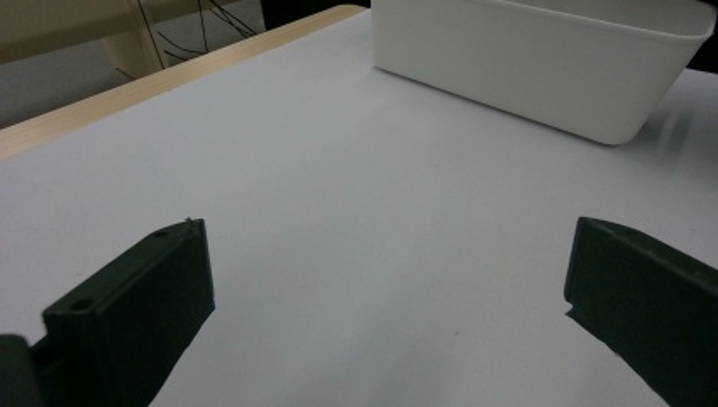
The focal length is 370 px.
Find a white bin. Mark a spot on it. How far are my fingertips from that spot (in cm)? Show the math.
Where the fingertips would meet: at (390, 228), depth ~ 11.4 cm
White bin: at (571, 63), depth ~ 28.9 cm
Forward = object depth - fingertip depth = 28.9 - 11.4 = 17.5 cm
Right of the fingertips ~ 15.9 cm
Down from the fingertips ~ -11.8 cm
Distance = sqrt(forward**2 + right**2 + down**2) = sqrt(17.5**2 + 15.9**2 + (-11.8)**2) = 26.4 cm
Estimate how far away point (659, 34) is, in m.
0.249
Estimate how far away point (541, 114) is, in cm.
32.9
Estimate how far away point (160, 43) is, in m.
1.588
